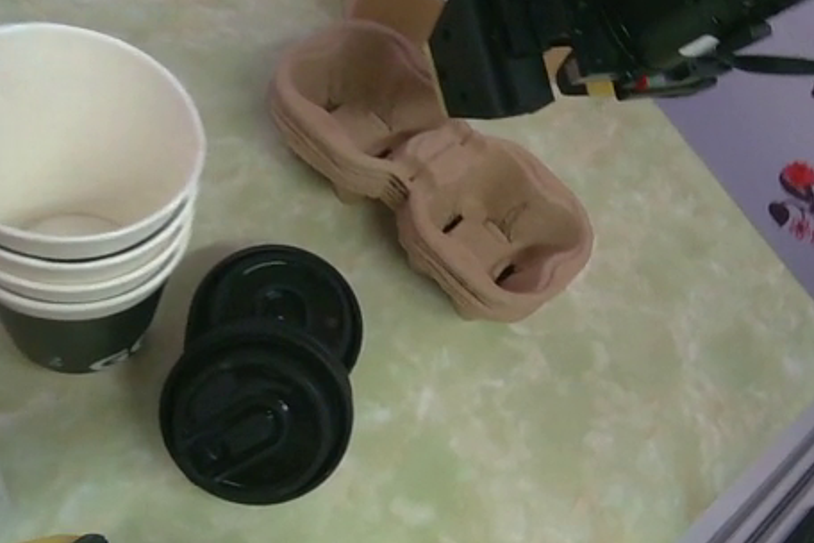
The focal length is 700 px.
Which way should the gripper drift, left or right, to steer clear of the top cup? Right.
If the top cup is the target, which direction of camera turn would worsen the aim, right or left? Right.
